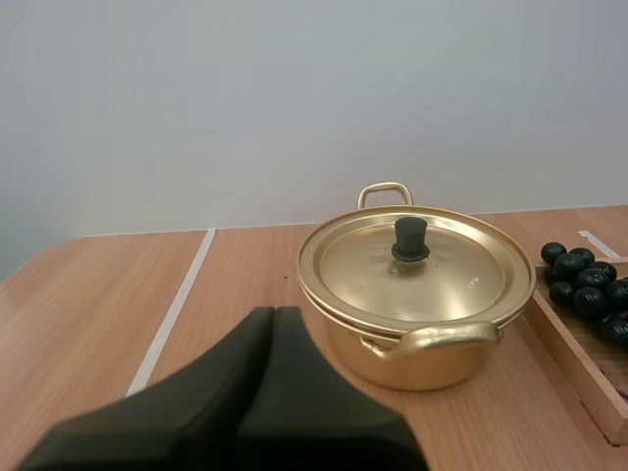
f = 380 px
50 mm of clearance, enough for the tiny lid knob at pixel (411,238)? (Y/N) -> Y.
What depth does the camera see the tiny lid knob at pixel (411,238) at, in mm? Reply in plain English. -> It's 273 mm away.
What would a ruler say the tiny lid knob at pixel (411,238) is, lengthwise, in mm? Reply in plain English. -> About 33 mm, I think.
